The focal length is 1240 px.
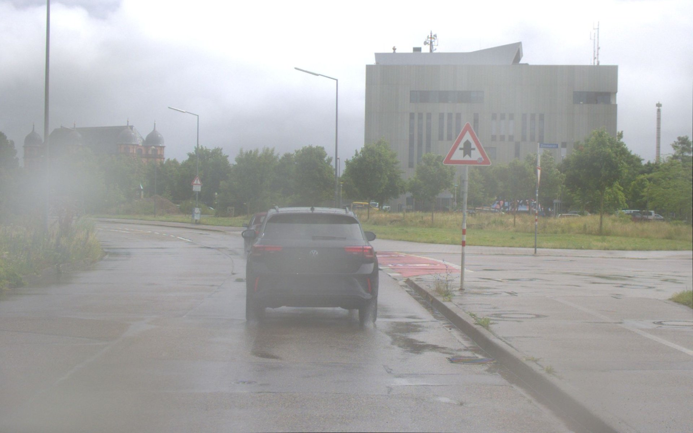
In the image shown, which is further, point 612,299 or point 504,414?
point 612,299

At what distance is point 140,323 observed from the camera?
16.2m

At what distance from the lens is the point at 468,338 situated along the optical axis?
1514 cm

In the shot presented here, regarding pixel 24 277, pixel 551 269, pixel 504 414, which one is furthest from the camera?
pixel 24 277

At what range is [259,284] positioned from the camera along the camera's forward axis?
1551 cm

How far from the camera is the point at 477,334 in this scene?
49.7 ft

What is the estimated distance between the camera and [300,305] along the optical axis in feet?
51.1

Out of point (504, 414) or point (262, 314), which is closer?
point (504, 414)

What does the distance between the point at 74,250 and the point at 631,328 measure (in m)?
17.8

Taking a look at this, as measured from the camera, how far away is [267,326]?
15.7 metres

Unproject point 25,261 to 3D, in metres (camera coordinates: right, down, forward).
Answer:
(-6.46, 0.98, 25.07)

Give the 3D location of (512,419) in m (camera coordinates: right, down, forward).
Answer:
(1.28, 1.57, 9.39)

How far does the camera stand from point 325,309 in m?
15.6

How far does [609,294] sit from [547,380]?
10550mm

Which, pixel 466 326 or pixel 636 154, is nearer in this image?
pixel 466 326

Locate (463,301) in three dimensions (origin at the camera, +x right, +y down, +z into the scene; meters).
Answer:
(1.80, 1.34, 18.72)

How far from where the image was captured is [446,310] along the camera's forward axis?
18965mm

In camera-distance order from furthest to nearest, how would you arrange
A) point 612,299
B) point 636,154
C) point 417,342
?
point 636,154
point 612,299
point 417,342

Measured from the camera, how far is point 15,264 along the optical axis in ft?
78.3

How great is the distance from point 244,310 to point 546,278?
7070 millimetres

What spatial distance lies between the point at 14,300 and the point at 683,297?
12008 mm

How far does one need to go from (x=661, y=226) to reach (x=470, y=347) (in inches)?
2126

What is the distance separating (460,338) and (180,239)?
372cm
